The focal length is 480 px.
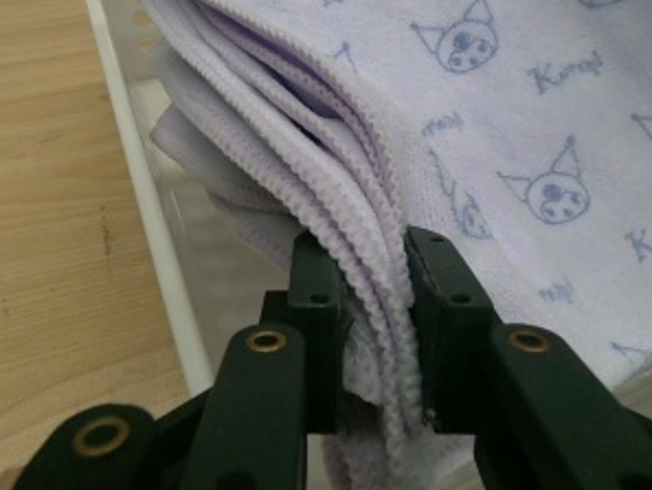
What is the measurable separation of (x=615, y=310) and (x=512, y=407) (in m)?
0.114

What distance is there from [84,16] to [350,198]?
30.4 cm

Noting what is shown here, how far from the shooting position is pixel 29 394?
17.4cm

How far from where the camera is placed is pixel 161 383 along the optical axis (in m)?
0.181

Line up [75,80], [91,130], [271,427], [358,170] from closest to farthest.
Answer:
1. [271,427]
2. [358,170]
3. [91,130]
4. [75,80]

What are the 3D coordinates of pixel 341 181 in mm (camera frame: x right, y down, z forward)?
(3, -13, 95)

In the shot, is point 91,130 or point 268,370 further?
point 91,130

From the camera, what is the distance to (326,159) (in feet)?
0.319

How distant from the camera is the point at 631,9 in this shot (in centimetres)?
17.3

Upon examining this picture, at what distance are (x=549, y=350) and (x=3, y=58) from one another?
1.082 ft

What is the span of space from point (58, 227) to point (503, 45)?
201 millimetres

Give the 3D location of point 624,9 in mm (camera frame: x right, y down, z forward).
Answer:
(108, -85, 173)

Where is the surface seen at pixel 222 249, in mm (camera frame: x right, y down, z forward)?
(-47, 2, 218)

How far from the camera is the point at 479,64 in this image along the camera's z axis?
17.0 centimetres

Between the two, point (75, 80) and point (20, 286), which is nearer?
point (20, 286)

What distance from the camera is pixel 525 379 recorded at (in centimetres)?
6.4

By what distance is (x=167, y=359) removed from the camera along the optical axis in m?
0.186

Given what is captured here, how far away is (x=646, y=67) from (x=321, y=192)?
0.149m

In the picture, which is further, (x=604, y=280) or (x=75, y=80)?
(x=75, y=80)

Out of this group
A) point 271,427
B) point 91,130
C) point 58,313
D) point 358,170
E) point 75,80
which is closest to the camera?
point 271,427

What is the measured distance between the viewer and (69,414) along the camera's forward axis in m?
0.172

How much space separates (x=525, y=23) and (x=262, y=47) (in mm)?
110

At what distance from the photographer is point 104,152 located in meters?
0.242
